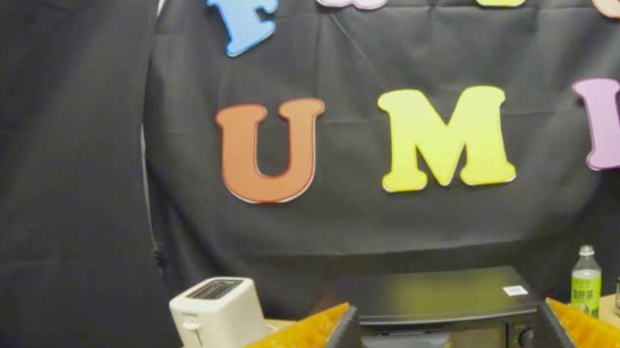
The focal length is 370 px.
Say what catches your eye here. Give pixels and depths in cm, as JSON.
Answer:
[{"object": "white toaster", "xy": [215, 316], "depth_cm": 59.3}, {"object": "green bottle", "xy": [586, 281], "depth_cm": 50.0}, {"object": "toaster oven", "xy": [441, 336], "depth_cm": 37.8}]

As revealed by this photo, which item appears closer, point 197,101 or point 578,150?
point 578,150

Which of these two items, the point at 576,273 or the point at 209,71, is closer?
the point at 576,273

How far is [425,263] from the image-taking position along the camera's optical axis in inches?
33.15

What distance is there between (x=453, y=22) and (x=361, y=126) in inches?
16.89

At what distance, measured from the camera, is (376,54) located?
36.69 inches

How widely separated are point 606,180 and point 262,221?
36.86 inches

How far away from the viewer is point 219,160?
3.367 ft

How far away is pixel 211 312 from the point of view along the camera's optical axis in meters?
0.59

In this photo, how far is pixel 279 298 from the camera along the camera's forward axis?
36.90 inches

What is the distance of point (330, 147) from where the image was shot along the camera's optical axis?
0.94 metres

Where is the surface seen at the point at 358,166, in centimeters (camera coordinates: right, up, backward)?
(12.3, 2.3, -92.1)

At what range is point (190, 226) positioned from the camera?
1.02 m

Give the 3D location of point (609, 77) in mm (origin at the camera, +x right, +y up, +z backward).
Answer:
(793, 317, -719)

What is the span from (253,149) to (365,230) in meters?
0.39

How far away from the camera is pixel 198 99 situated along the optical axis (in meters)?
1.05

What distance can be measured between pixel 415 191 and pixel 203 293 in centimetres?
57.4

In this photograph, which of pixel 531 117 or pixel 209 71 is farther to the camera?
pixel 209 71
